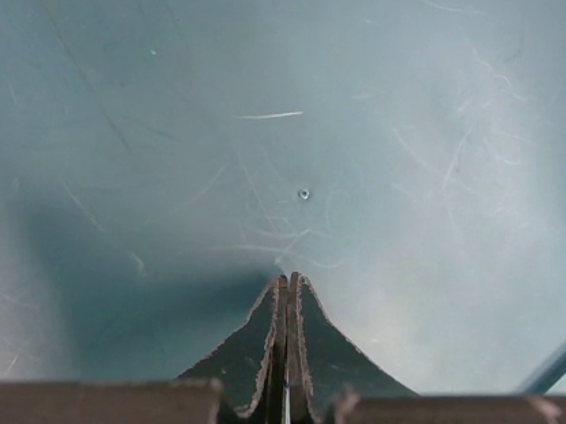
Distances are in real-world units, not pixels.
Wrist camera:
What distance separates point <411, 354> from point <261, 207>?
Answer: They're about 2.7 in apart.
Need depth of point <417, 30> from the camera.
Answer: I'd estimate 6.4 in.
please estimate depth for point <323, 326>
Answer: The camera is 4.0 in from point <323, 326>.
